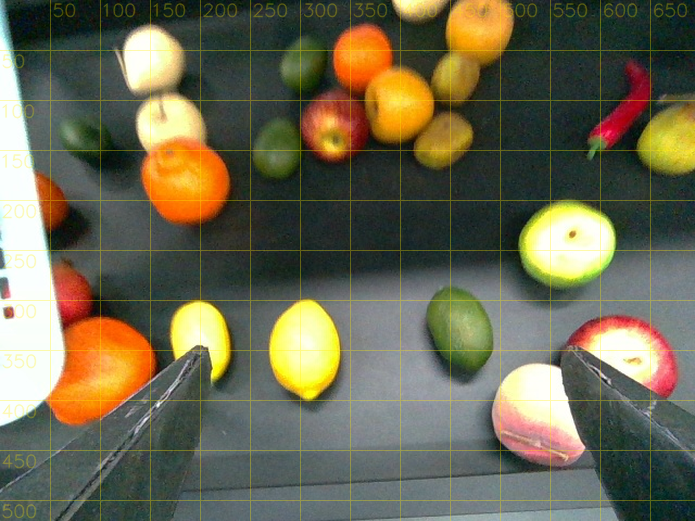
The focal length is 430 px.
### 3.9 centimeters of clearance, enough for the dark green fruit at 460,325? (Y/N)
N

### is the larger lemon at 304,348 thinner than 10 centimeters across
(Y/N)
Y

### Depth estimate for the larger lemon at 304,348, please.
38.7 centimeters

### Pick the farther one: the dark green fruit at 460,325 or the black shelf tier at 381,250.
the black shelf tier

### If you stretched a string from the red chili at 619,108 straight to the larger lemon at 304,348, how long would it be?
48.3 centimeters

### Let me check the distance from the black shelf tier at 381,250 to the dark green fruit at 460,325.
13.3 centimeters

